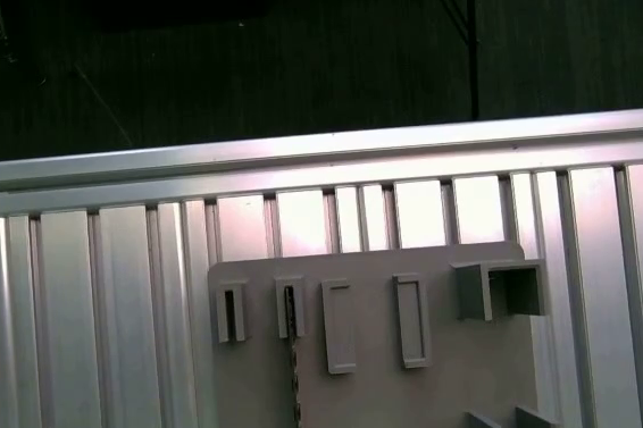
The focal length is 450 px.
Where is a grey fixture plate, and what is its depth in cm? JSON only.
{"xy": [477, 370], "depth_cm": 29.1}
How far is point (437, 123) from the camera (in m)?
1.12
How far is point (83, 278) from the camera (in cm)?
29.7
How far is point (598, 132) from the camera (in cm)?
30.2
